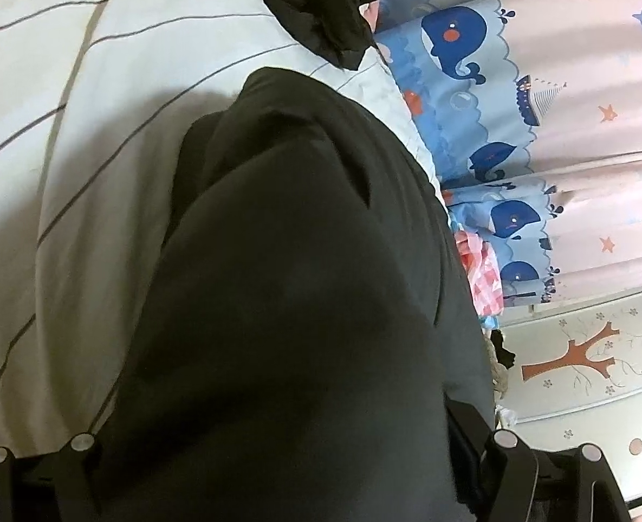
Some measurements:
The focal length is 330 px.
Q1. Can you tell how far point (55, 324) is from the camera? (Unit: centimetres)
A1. 8.2 centimetres

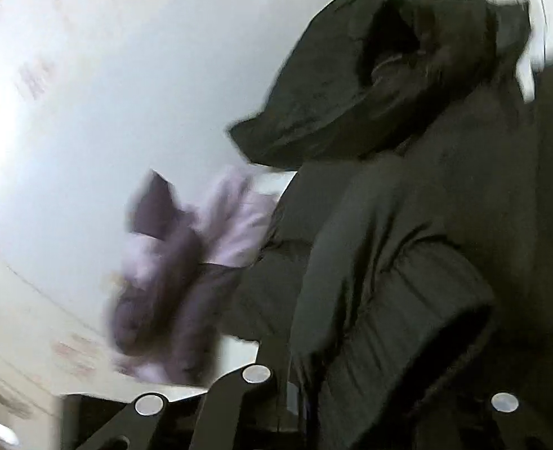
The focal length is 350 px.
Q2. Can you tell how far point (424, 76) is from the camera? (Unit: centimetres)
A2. 32.8 centimetres

